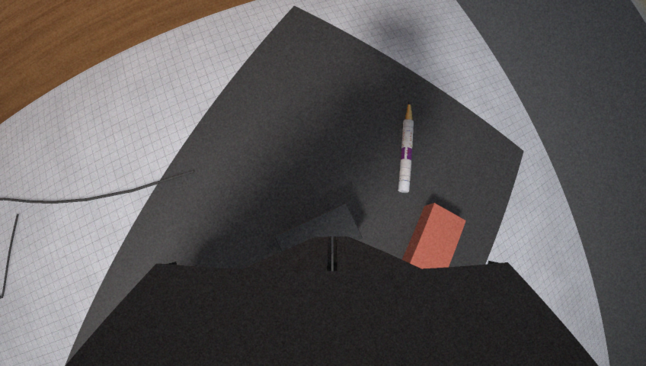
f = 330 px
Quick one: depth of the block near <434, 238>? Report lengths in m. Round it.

0.37

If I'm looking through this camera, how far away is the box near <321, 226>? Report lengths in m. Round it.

0.33

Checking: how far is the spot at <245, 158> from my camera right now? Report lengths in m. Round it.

0.39

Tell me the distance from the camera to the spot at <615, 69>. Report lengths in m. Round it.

1.72

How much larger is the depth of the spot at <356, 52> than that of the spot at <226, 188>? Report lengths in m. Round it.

0.06

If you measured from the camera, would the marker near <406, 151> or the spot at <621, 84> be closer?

marker near <406, 151>

